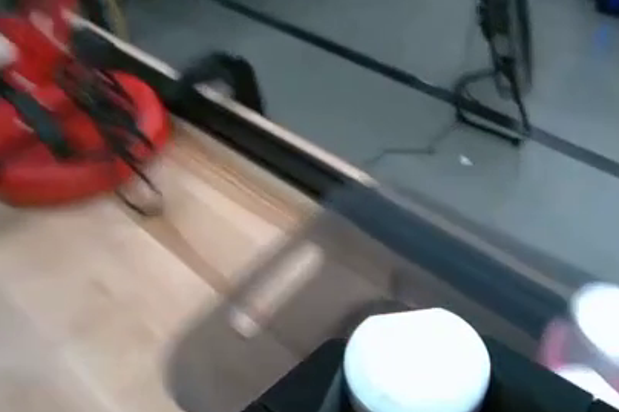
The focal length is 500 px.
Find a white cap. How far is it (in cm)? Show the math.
Location: (417, 363)
Edges: (350, 401), (487, 383)
Size in pixels = √((487 − 350)² + (401 − 383)²) = 138 px
Physical size ≈ 2.4 cm
Depth = focal length × physical size ÷ size in pixels = 500 × 2.4 ÷ 138 = 8.7 cm
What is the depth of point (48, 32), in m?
0.350
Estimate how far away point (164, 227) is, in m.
0.345
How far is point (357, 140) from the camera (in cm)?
174.5
